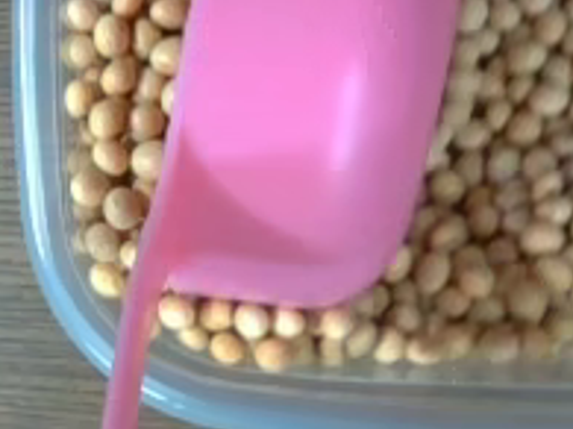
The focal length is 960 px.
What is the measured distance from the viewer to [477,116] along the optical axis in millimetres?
186

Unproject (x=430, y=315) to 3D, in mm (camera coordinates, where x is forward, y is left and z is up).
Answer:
(172, -24, -18)

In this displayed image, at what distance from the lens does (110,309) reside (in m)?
0.155

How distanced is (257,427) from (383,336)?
0.028 m

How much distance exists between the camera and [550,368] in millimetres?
168

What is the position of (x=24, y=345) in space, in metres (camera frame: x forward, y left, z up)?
(0.233, 0.066, -0.033)

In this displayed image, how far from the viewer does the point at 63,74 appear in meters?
0.159

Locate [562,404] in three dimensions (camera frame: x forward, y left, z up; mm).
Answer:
(153, -41, -29)

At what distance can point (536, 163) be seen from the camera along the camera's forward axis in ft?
0.603

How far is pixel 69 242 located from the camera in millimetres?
155

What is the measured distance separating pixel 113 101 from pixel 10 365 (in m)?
0.101

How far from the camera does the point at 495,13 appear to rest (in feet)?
0.599

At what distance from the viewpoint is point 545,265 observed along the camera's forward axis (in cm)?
17.6

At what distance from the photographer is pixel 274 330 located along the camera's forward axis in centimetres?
16.3

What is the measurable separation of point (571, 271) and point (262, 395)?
0.192 ft
